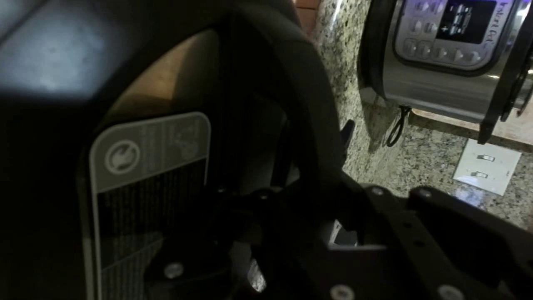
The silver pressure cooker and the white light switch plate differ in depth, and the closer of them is the silver pressure cooker.
